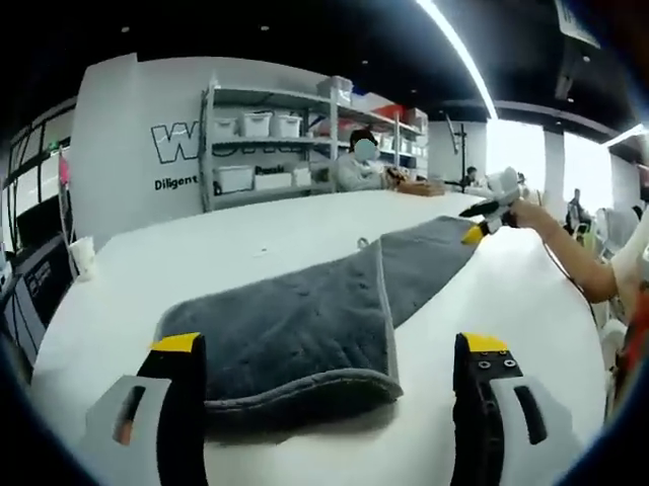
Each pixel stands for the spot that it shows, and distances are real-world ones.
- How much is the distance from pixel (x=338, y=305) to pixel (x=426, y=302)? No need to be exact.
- Approximately 11 centimetres.
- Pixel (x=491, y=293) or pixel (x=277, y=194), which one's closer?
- Pixel (x=491, y=293) is closer to the camera.
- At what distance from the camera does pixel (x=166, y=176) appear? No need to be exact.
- Close to 182 centimetres.
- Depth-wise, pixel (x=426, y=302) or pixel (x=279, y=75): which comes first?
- Pixel (x=426, y=302), it seems.
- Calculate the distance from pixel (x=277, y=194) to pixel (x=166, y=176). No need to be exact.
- roughly 145 centimetres
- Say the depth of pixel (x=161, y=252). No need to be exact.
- That's 40 centimetres.
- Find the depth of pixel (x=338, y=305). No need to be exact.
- Its depth is about 22 centimetres.
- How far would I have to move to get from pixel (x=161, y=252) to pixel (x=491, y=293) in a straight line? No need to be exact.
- Estimated: 66 centimetres.
